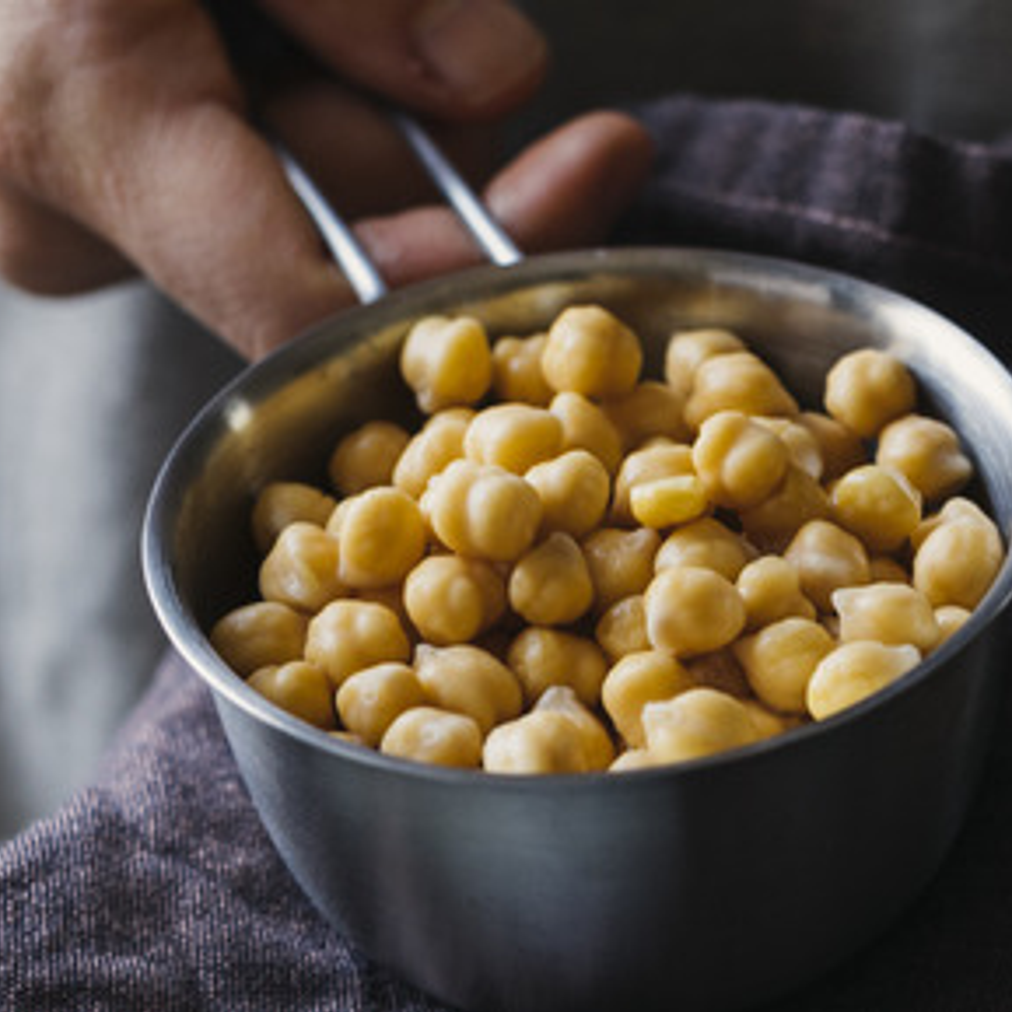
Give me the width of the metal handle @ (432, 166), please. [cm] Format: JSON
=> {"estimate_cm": 2.5}
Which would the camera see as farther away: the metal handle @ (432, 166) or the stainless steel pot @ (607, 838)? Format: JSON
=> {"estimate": "metal handle"}
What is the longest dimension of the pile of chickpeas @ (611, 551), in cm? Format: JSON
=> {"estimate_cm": 9.1}
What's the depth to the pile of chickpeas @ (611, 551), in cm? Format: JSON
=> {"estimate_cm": 42.0}
